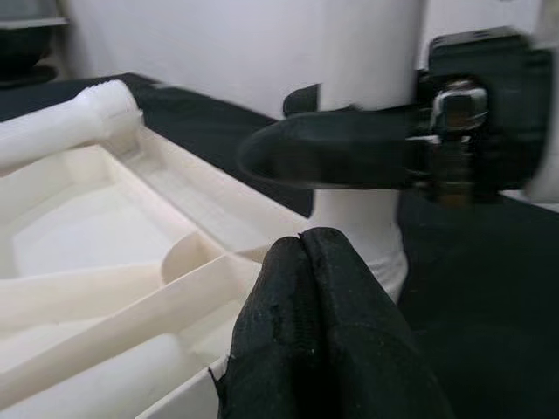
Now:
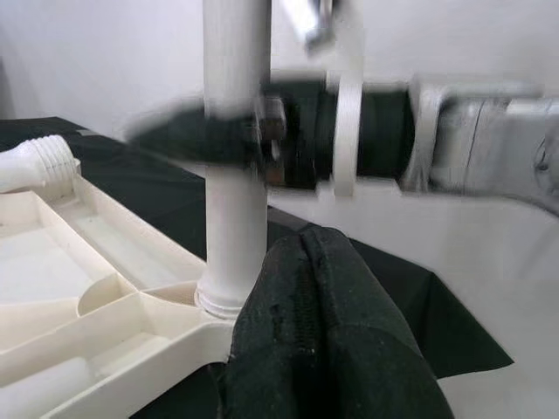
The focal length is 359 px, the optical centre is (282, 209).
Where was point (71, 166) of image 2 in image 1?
[133, 115]
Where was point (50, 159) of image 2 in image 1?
[111, 107]
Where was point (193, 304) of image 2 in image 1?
hidden
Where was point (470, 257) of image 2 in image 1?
out of view
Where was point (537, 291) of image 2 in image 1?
out of view
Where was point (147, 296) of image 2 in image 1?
[236, 258]
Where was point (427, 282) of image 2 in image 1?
out of view
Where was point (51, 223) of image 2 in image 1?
[121, 179]
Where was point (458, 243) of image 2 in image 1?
out of view
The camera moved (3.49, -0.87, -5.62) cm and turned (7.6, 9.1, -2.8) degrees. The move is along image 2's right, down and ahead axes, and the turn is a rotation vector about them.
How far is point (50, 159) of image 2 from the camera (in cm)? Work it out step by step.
Match in image 1: (111, 107)
Lens distortion: small
Corrected for the turn = (111, 107) rotated by (-7.6, -9.1, 2.8) degrees = (46, 140)
Parallax in y = 140 - 159 = -19 px
Pixels from centre = 140 - 209 = -69 px
Depth = (focal length * move down - pixels from centre * move ahead) / parallax = (359 * (-0.87) - (-69) * (-5.62)) / (-19) = (-312.33 - 387.78) / (-19) = -700.11 / (-19) = 36.8 cm
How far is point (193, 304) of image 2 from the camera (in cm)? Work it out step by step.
Match in image 1: hidden, so can't triangulate
Depth by eye: about 25.1 cm
